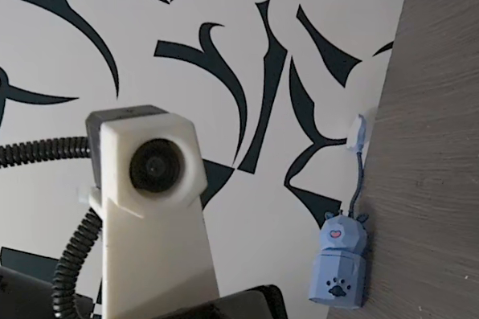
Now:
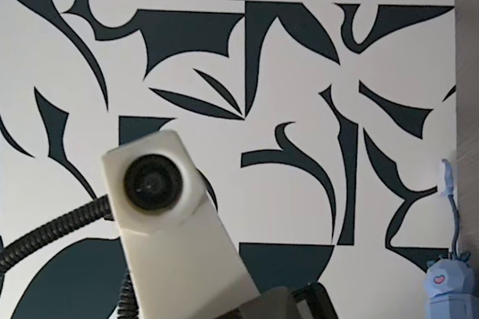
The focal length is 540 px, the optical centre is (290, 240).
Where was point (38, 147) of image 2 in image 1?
out of view
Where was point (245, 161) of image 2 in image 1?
[160, 50]
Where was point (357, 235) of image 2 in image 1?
[259, 164]
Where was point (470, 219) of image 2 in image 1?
[375, 183]
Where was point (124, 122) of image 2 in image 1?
out of view
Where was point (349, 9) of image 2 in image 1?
out of view
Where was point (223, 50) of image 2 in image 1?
out of view
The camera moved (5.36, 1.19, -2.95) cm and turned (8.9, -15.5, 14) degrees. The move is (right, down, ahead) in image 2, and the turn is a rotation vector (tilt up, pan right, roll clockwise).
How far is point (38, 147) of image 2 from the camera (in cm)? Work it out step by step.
Same point in image 1: out of view, so can't triangulate
Depth ≈ 76.4 cm
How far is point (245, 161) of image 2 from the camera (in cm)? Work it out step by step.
Same point in image 1: (160, 50)
Lens distortion: small, but non-square pixels can throw off triangulation
Depth ≈ 77.2 cm
